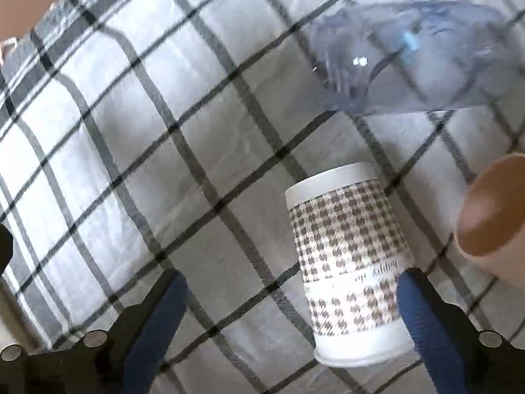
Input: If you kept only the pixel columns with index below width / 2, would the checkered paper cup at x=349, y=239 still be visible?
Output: No.
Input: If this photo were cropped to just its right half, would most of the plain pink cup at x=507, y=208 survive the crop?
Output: Yes.
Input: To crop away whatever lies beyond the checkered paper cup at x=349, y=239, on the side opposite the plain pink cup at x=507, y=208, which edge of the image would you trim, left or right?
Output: Left.
